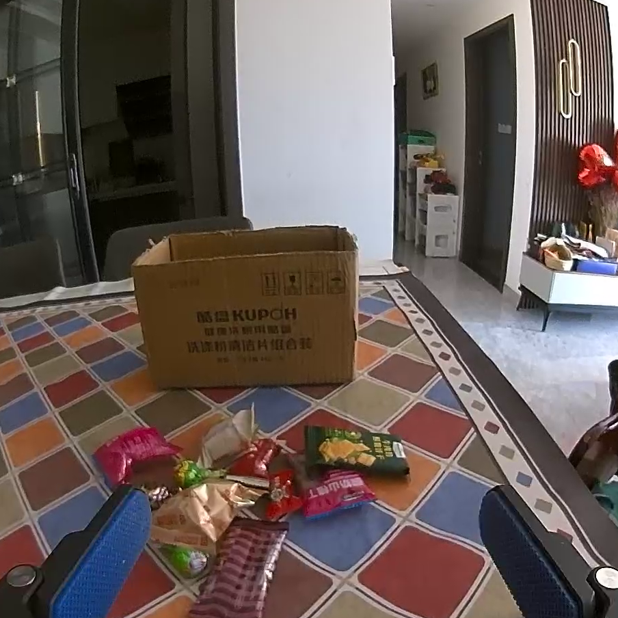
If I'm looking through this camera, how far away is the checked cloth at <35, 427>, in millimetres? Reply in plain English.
The checked cloth at <35, 427> lies at roughly 400 millimetres from the camera.

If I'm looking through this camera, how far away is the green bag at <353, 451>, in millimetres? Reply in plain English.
The green bag at <353, 451> lies at roughly 333 millimetres from the camera.

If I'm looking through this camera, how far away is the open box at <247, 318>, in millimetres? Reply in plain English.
The open box at <247, 318> lies at roughly 419 millimetres from the camera.

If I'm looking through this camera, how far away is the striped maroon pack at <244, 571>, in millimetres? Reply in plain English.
The striped maroon pack at <244, 571> lies at roughly 248 millimetres from the camera.

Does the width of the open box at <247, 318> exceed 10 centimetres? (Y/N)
Y.

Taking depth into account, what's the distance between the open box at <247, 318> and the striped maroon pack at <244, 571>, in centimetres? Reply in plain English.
distance from the open box at <247, 318> to the striped maroon pack at <244, 571> is roughly 25.0 centimetres

